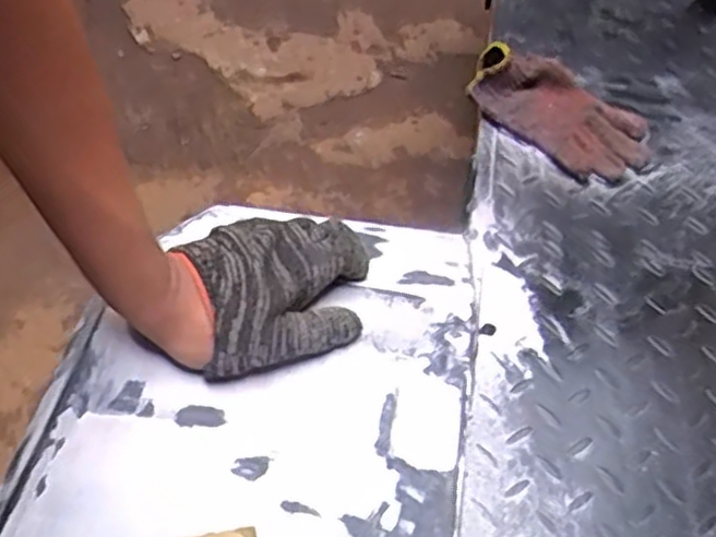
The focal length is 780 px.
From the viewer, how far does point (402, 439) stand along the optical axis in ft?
1.460

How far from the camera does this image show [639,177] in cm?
76.5

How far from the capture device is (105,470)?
0.428 metres

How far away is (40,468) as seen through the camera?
0.430m

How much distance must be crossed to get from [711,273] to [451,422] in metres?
0.356

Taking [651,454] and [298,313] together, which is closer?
[298,313]

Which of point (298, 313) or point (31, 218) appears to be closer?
point (298, 313)

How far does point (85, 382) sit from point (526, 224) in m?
0.412

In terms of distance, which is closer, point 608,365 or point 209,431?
point 209,431

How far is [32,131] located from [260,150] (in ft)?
4.140

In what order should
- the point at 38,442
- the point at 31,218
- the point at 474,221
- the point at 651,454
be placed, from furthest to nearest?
the point at 31,218, the point at 474,221, the point at 651,454, the point at 38,442

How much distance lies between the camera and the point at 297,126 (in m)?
1.649

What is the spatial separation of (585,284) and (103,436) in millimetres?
413

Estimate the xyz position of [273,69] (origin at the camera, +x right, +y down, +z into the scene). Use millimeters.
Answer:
(-192, -452, 1783)

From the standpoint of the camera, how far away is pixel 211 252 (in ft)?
1.578

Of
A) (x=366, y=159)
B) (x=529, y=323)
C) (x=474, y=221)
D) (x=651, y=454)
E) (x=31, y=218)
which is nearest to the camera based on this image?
(x=651, y=454)

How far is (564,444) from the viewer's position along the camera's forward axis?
0.570m

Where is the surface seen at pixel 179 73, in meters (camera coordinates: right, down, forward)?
(-0.387, -0.423, 1.711)

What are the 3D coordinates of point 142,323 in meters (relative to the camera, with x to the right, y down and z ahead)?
(-0.124, 0.032, 0.453)

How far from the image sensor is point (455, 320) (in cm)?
49.8

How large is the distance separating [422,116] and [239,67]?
0.422 metres

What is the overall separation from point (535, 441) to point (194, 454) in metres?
0.257

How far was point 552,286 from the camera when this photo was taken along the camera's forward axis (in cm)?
65.9
